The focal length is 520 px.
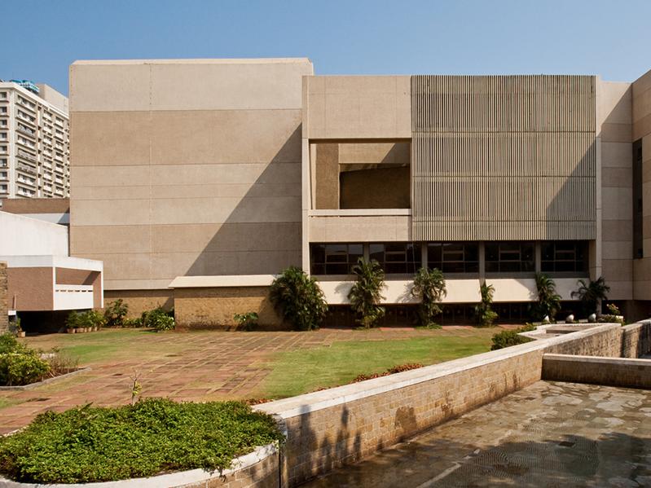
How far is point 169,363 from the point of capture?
1651 cm

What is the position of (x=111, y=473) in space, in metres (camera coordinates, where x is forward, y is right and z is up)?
(5.32, -2.04, -2.21)

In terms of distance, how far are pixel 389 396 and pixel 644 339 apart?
59.6 feet

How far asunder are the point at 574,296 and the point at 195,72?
25.8m

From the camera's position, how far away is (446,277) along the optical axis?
98.3 ft

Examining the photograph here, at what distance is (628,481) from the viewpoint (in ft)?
23.3

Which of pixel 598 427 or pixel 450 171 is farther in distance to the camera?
pixel 450 171

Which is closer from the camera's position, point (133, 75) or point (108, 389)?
point (108, 389)

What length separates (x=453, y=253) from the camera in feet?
98.7

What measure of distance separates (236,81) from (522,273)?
20.5 meters

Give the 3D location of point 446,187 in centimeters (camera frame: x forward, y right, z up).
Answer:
(2861, 672, 313)

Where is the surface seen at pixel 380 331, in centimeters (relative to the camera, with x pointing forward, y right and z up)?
(2729, 289, -455)

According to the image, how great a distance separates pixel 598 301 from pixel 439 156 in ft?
39.7

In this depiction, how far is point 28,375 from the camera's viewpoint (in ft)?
42.9

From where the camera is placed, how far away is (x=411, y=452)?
8.61 m

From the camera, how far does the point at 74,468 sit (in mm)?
5357

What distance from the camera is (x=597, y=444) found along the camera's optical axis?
28.5 ft

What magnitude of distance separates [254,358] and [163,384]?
14.9 ft

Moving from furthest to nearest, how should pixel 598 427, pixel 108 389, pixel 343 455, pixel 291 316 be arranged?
pixel 291 316 > pixel 108 389 > pixel 598 427 > pixel 343 455

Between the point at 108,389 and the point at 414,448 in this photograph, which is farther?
the point at 108,389

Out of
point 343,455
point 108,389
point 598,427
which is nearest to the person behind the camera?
point 343,455

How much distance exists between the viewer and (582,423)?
998 cm

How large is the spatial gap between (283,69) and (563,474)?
2873 centimetres
